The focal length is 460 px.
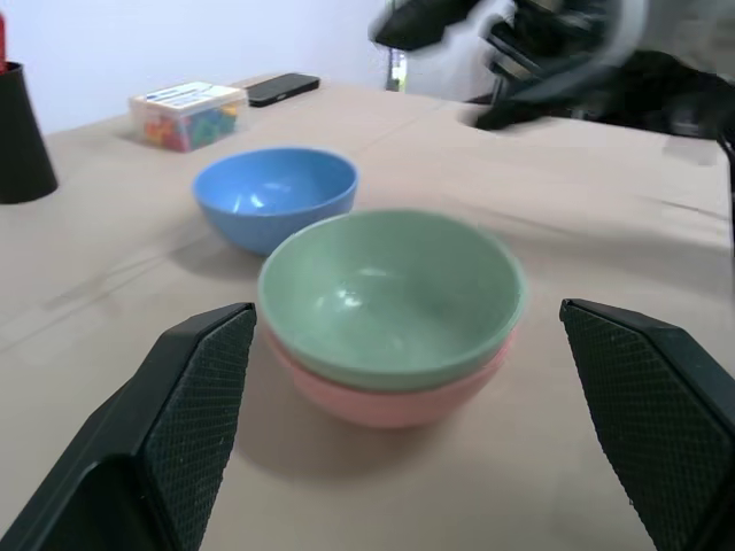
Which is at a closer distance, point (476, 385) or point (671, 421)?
point (671, 421)

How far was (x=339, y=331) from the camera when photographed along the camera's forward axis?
0.279 meters

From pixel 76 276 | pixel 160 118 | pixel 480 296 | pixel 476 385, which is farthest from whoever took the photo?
pixel 160 118

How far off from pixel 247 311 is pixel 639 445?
77mm

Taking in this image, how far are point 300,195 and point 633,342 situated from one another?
36.6 cm

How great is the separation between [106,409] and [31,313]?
328 mm

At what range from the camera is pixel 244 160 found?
403mm

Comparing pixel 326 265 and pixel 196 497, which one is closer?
pixel 196 497

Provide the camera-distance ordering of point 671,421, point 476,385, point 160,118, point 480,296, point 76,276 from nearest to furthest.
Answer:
point 671,421, point 476,385, point 480,296, point 76,276, point 160,118

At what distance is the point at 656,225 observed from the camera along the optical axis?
411mm

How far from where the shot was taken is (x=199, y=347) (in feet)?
0.241

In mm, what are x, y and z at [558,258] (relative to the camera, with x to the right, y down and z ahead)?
(153, -16, 366)

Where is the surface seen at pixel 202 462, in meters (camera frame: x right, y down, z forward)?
(-0.026, 0.029, 0.072)

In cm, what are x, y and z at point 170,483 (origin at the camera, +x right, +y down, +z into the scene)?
(-2.7, 2.8, 6.2)

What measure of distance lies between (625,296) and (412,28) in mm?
234

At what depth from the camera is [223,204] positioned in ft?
1.255

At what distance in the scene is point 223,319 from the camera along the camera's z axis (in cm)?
8.6

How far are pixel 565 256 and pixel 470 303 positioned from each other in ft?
0.492

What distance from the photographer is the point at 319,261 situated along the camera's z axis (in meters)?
0.281

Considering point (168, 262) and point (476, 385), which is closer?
point (476, 385)

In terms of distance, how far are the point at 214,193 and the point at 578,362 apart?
0.342 metres

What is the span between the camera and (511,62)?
248 millimetres

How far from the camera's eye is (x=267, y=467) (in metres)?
0.220
